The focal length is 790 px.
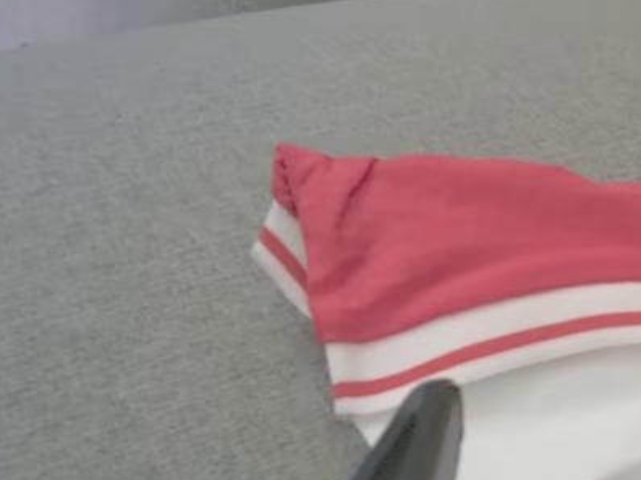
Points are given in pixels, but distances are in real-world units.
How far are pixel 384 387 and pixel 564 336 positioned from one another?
42 mm

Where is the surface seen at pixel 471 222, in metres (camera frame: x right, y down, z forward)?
(0.035, -0.005, 0.194)

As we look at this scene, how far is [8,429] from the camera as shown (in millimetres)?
202

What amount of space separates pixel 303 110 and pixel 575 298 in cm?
14.2

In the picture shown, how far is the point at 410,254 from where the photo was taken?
191 millimetres

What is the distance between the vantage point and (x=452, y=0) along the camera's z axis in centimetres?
37.0

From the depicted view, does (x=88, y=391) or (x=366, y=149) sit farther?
(x=366, y=149)

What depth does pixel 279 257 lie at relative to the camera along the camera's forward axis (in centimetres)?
21.5

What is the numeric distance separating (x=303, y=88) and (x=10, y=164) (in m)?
0.094

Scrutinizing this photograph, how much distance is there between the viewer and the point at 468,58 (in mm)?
318

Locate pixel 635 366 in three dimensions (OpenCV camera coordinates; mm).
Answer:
(69, 28, 169)

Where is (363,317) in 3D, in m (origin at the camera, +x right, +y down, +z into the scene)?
(0.009, 0.018, 0.190)

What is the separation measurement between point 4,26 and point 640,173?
1115mm

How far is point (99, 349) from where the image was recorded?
217 mm

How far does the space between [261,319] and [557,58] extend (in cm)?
16.9

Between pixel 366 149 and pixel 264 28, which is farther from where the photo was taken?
pixel 264 28

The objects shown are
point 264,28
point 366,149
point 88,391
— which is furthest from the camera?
point 264,28

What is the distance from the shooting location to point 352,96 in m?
0.301

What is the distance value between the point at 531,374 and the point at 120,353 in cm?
10.0

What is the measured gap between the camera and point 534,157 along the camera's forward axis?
10.21 inches

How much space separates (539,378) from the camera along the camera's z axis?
6.84 inches

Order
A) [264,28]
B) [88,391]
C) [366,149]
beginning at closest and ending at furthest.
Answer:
1. [88,391]
2. [366,149]
3. [264,28]
